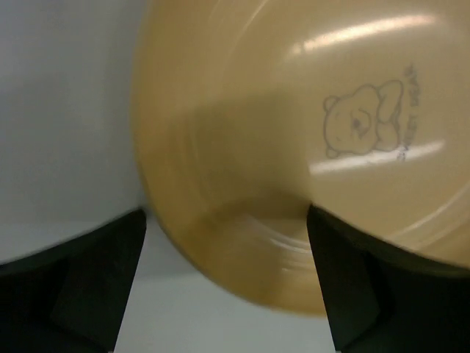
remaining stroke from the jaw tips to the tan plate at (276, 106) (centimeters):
2.0
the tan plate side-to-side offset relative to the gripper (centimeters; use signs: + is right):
+2.3
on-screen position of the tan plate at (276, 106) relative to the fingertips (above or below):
above
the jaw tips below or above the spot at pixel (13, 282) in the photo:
above
